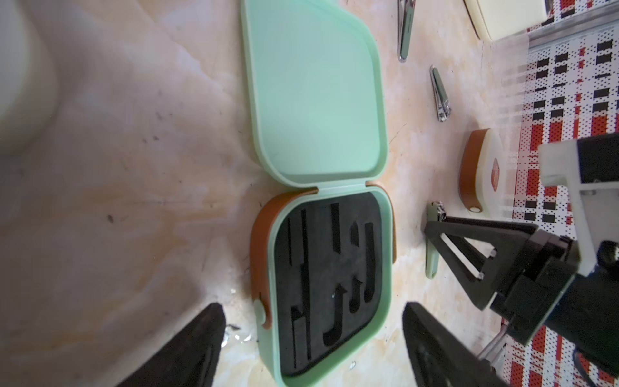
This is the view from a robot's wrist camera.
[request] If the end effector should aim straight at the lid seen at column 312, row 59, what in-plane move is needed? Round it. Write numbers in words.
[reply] Right zero centimetres; up ten centimetres.
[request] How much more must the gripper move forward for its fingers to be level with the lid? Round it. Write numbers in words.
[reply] Eight centimetres.
